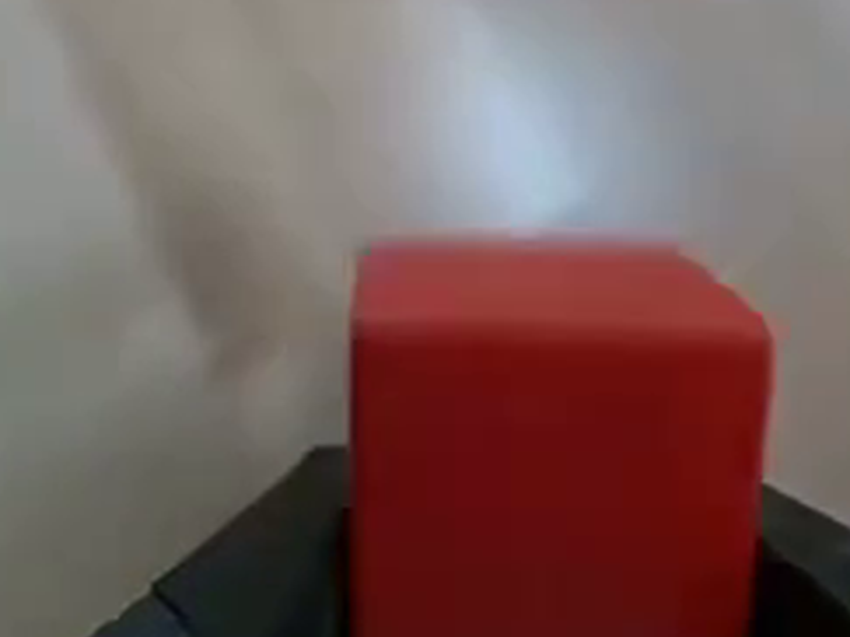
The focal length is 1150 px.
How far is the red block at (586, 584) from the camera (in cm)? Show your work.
Physical size ≈ 2.9 cm
Opposite edges: (351, 584), (750, 584)
Size in pixels = 750 − 351 = 399 px
Depth = focal length × physical size ÷ size in pixels = 1150 × 2.9 ÷ 399 = 8.4 cm
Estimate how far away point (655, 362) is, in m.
0.079
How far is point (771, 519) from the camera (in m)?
0.089
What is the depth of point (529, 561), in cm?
8.2
